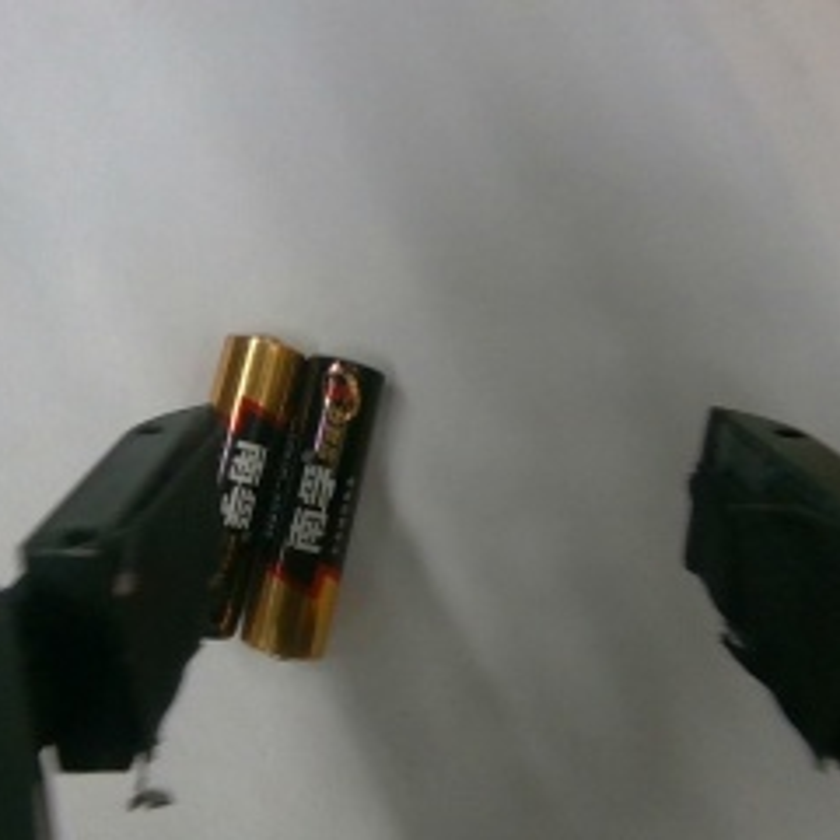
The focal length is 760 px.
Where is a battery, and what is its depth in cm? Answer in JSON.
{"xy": [306, 530], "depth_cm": 12.3}
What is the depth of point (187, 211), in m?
0.14
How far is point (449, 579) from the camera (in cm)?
13.6
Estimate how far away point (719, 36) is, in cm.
14.8
